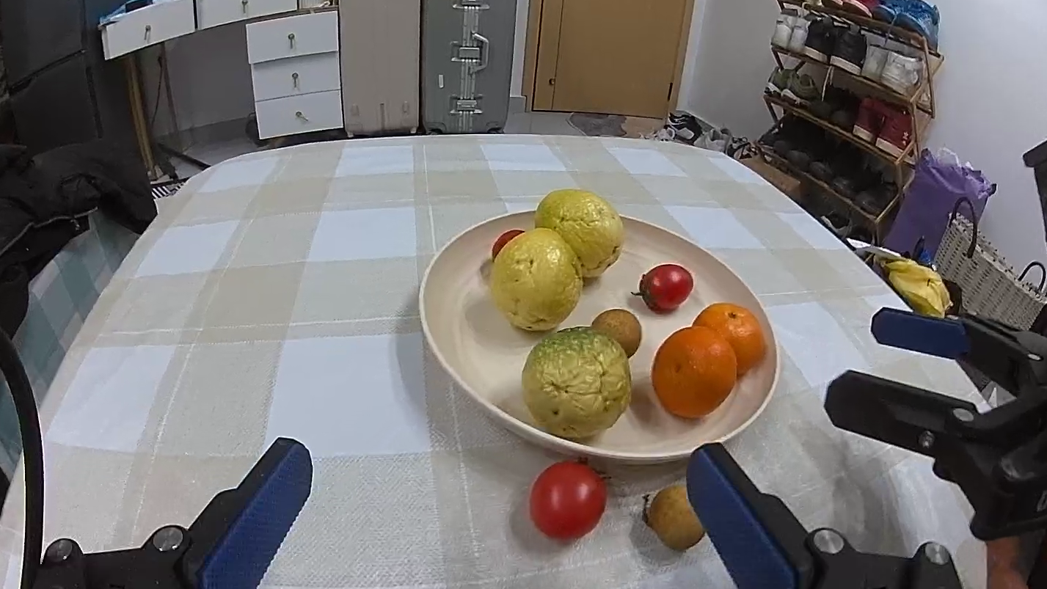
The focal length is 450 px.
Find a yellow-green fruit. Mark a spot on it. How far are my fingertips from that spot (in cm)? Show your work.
Where the fingertips would meet: pixel (497, 430), depth ≈ 13.1 cm
Yellow-green fruit: pixel (577, 376), depth ≈ 20.8 cm
Ahead = object depth − fingertip depth = 20.8 − 13.1 = 7.7 cm
Right of the fingertips ≈ 3.7 cm
Down from the fingertips ≈ -0.5 cm
Straight-line distance = √(ahead² + right² + down²) = √(7.7² + 3.7² + (-0.5)²) = 8.6 cm
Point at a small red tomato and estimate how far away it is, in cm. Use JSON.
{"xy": [568, 495], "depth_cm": 18.4}
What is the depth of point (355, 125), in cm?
231.5
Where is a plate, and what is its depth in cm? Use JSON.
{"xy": [483, 353], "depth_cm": 27.8}
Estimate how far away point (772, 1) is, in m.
1.93
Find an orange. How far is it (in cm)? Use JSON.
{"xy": [695, 366], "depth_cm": 22.5}
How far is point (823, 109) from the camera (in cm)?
153.9
